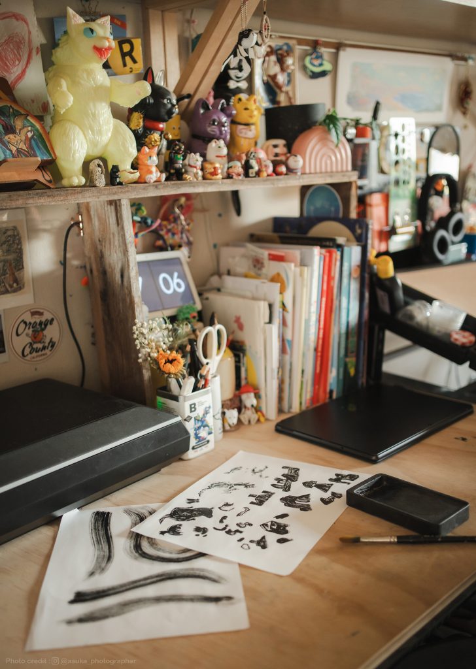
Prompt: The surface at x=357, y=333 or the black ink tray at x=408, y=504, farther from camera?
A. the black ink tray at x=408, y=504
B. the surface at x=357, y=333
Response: B. the surface at x=357, y=333

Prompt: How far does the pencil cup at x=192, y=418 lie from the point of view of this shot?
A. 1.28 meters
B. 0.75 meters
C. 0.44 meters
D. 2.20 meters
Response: A. 1.28 meters

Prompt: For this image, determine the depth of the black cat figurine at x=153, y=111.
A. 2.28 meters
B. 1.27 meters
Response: B. 1.27 meters

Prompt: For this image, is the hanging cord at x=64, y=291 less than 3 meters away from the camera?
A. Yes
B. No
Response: A. Yes

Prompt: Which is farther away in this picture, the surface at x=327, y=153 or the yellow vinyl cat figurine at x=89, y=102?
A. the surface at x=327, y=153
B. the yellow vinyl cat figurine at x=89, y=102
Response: A. the surface at x=327, y=153

